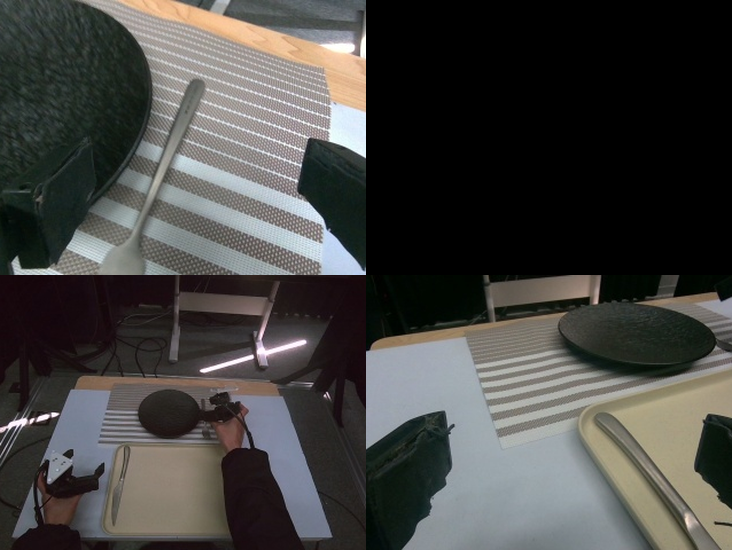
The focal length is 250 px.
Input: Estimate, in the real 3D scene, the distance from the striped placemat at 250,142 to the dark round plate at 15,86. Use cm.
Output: 17.3
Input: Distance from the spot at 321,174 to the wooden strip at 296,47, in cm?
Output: 22.9
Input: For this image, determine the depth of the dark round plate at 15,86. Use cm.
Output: 17.1
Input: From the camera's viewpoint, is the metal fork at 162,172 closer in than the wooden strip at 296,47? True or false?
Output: True
